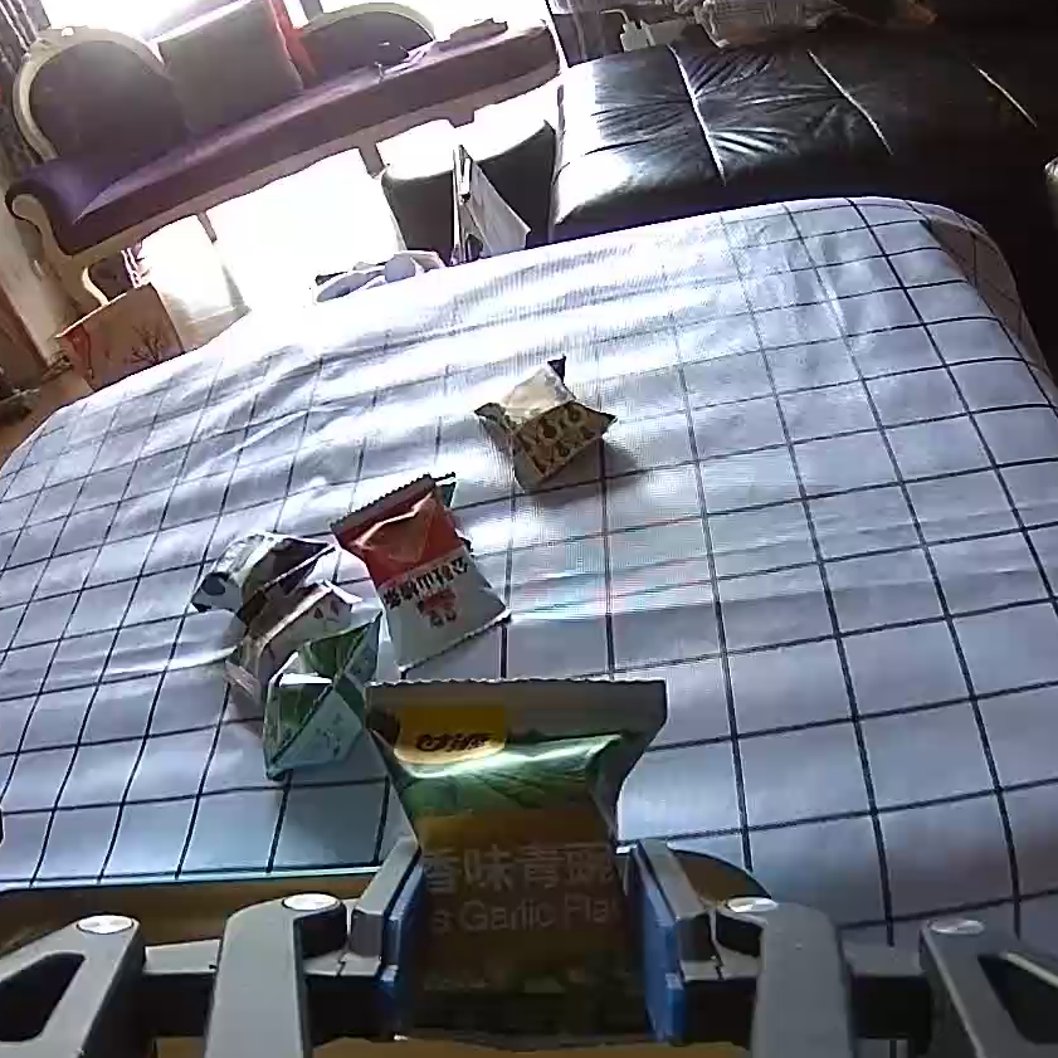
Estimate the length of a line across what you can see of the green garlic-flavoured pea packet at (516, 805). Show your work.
Real size ≈ 5.1 cm
Edges: (516, 681), (516, 1034)
Apparent size = 1034 − 681 = 353 px
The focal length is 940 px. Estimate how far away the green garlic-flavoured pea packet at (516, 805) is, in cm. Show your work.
Depth = focal length × real size / apparent size = 940 × 5.1 / 353 = 13.6 cm
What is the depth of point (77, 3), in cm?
234.5
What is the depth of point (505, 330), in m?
0.498
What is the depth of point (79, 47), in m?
2.251
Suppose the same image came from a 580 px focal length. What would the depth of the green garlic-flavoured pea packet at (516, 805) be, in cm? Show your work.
Depth = focal length × real size / apparent size = 580 × 5.1 / 353 = 8.4 cm
